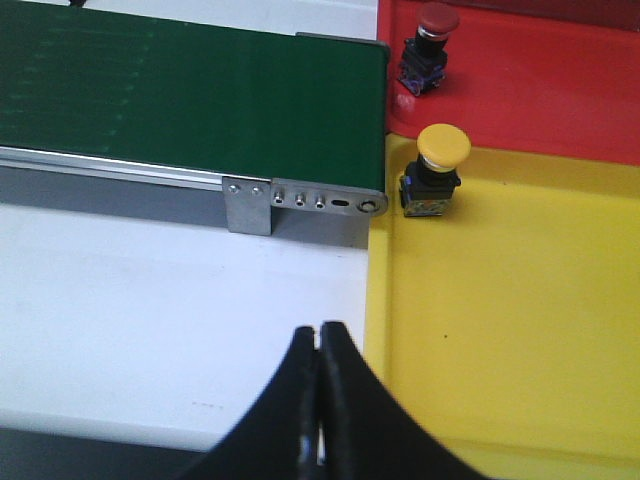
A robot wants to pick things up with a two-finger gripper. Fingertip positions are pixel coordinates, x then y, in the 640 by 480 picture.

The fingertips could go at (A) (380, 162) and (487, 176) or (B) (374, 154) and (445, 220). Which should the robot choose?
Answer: A

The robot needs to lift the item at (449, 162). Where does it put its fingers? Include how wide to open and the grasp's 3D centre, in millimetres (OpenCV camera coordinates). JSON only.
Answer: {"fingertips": [[396, 156], [471, 183]], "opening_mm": 59, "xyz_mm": [88, -44, 372]}

